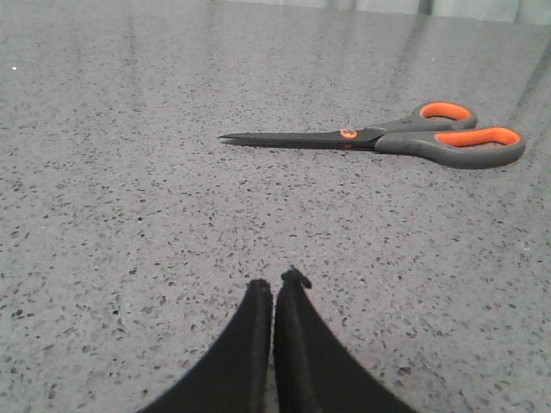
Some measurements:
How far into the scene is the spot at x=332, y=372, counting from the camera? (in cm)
7.2 centimetres
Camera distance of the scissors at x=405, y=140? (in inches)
10.6 inches
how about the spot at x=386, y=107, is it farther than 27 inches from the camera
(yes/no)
No
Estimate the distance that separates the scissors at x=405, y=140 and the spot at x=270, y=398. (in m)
0.186 metres
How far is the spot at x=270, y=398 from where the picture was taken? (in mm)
134 millimetres
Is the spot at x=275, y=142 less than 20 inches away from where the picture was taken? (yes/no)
Yes
